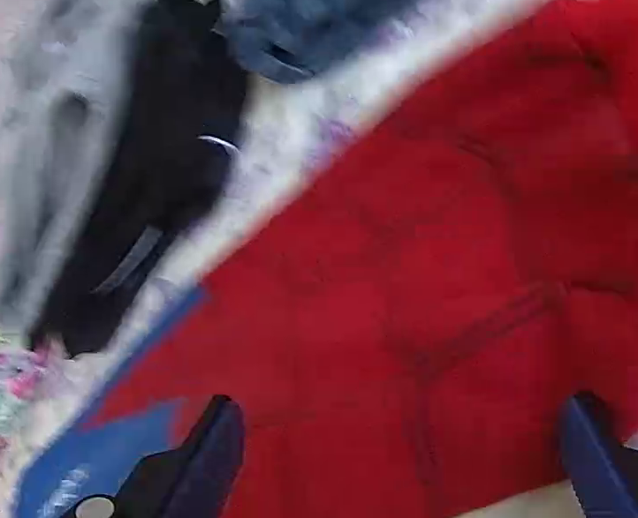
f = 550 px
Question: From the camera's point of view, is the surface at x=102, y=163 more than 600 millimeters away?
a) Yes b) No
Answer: b

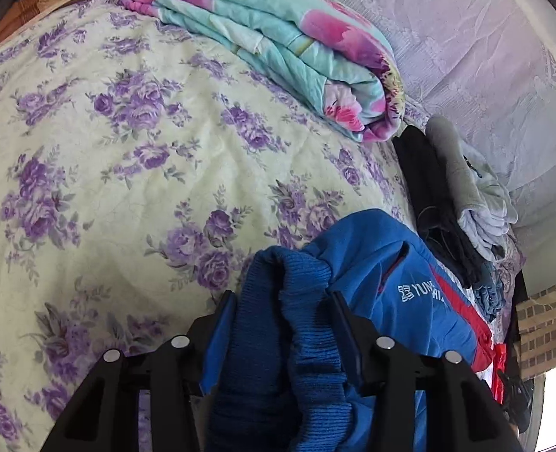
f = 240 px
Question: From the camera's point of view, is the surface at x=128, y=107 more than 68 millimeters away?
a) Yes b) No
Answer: a

